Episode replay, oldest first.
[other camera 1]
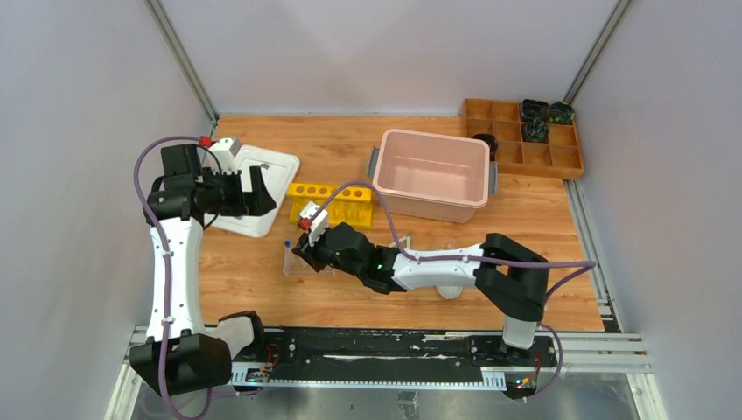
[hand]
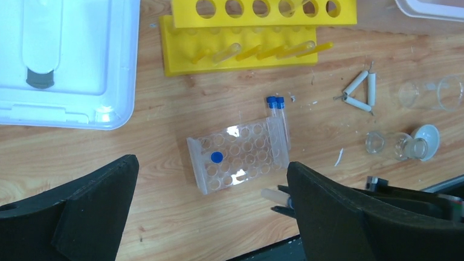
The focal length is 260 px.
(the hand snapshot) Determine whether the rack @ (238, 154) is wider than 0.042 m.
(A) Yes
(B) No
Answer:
(A) Yes
